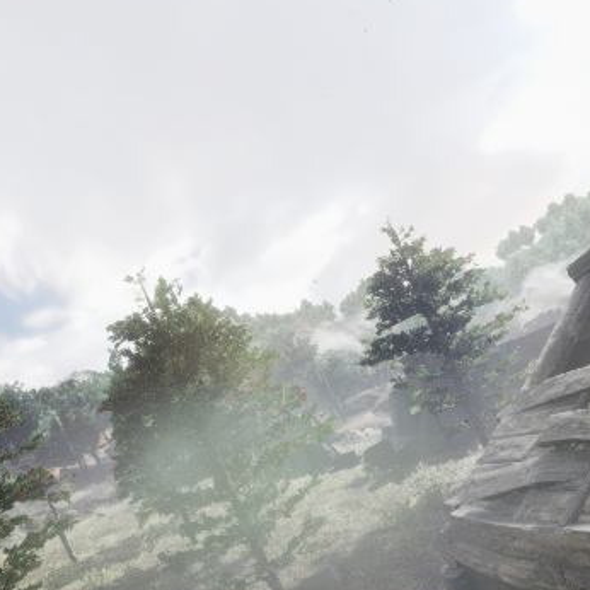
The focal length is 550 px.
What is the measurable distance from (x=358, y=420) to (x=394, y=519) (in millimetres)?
35384

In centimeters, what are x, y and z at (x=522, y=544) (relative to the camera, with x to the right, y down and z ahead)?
(262, 291, 610)

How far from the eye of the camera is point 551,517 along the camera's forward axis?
591 cm

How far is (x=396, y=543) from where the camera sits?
17.6 meters

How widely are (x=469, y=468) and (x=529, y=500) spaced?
66.6 ft

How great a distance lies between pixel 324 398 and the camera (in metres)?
62.8

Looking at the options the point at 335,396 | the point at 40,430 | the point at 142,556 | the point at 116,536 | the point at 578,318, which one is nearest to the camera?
the point at 578,318

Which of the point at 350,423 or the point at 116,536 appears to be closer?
the point at 116,536

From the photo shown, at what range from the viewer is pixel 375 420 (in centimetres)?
5314

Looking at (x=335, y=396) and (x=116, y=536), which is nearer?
(x=116, y=536)

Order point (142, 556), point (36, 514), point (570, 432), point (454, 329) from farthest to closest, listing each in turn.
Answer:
point (36, 514), point (142, 556), point (454, 329), point (570, 432)

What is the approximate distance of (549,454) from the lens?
21.7 ft

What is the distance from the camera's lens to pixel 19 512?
43.9 m

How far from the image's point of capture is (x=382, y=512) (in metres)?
22.0

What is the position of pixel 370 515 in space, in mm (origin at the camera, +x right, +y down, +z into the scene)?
(3181, 9390, 21989)

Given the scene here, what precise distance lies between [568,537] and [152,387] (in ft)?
33.1

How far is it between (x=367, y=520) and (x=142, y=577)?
10.7 metres

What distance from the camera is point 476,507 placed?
7.47 meters

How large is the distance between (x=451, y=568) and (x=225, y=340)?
7.18 metres

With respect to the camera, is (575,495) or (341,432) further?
(341,432)

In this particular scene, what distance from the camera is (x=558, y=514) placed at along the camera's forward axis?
5850 mm

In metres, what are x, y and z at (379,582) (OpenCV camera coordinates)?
(2.42, 8.25, 14.62)

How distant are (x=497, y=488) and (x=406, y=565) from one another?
10150mm
